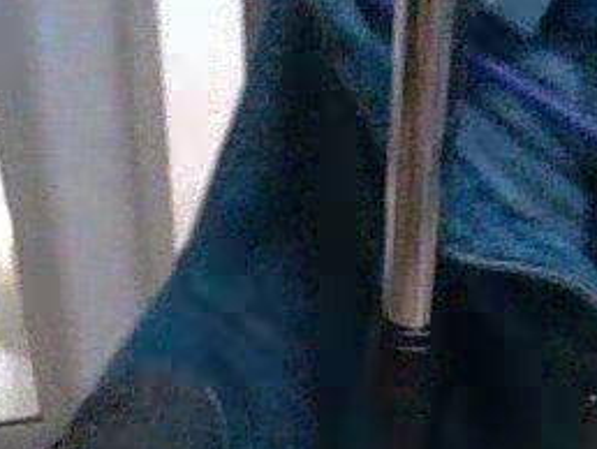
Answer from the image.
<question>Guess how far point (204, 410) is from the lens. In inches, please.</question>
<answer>3.8 inches</answer>
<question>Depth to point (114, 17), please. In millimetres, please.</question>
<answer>935 millimetres</answer>
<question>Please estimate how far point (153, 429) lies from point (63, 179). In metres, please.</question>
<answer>0.960 metres</answer>
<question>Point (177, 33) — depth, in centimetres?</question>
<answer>66.4 centimetres</answer>
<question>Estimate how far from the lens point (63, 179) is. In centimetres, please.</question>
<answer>101.5 centimetres</answer>
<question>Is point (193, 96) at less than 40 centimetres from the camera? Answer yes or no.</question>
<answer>No</answer>
